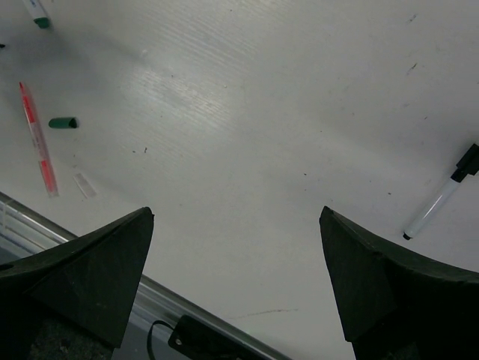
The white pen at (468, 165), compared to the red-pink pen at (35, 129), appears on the right side in the image.
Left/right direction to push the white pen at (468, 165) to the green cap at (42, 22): left.
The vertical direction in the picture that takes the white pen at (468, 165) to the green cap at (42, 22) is up.
